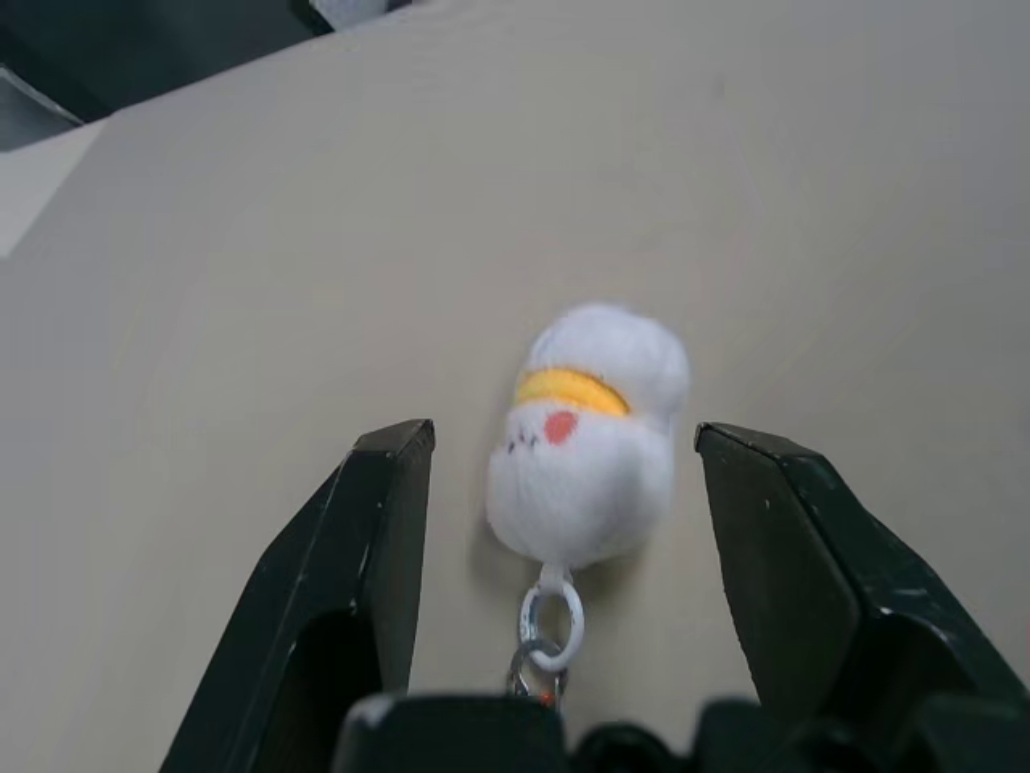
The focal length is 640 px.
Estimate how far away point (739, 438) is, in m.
0.094
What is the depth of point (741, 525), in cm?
8.8
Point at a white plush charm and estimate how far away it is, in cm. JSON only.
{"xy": [581, 467], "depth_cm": 13.0}
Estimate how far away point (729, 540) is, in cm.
9.4
